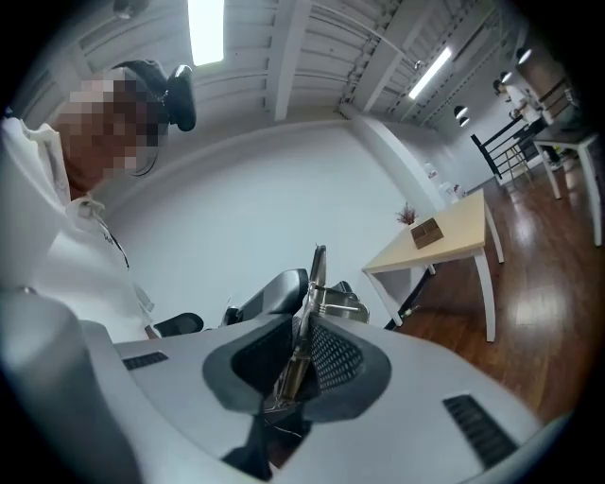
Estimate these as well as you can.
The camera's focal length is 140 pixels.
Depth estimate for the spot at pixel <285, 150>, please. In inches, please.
52.1 in

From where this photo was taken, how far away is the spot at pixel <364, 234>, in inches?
50.6 in

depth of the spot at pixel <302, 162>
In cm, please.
133.2 cm

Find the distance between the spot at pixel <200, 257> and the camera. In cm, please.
88.9 cm

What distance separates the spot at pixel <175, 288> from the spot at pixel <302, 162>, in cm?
154.4 cm

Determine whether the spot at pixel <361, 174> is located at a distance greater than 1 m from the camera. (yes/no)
Yes

